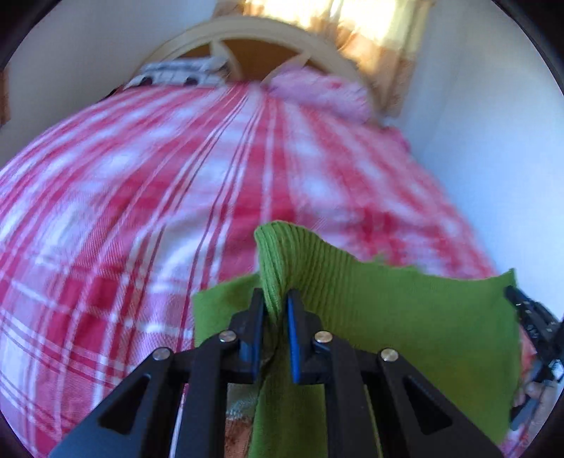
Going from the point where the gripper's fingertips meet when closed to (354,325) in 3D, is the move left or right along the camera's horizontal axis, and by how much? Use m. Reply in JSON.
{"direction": "right", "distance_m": 0.056}

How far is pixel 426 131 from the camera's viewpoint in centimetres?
143.3

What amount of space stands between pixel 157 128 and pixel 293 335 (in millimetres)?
484

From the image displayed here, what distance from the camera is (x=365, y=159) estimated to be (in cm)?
52.5

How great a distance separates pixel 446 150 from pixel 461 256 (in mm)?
1681

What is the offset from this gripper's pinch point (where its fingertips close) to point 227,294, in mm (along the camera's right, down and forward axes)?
(-34, 4, 17)

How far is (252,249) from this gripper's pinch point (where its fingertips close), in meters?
0.076

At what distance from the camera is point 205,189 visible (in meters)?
0.250

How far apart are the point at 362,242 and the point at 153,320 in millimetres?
237

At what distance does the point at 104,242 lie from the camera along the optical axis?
0.159m

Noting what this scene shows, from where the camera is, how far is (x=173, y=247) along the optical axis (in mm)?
181

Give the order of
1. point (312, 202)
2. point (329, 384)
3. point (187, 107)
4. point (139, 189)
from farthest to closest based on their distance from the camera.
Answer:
point (187, 107)
point (312, 202)
point (139, 189)
point (329, 384)

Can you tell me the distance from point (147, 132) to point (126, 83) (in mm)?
1475

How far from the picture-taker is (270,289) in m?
0.115

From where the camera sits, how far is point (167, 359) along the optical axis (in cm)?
6.1

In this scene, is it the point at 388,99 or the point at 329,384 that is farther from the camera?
the point at 388,99

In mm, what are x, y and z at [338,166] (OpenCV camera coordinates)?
(134, -154, 431)

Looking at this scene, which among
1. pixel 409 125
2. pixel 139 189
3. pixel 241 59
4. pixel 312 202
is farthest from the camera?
pixel 409 125

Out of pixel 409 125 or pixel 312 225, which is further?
pixel 409 125

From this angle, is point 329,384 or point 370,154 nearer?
point 329,384

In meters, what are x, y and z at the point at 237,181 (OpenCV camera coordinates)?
(-0.052, -0.076, 0.278)

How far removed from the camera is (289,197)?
28.0 cm

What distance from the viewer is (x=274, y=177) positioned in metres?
0.312

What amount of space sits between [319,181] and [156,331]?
1.029 feet

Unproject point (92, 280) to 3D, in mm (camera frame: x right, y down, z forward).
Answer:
(-155, 35, 131)

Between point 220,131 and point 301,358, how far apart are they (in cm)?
45.4

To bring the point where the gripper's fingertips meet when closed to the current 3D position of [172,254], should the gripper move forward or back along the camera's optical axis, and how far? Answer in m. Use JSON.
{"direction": "forward", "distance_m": 0.045}
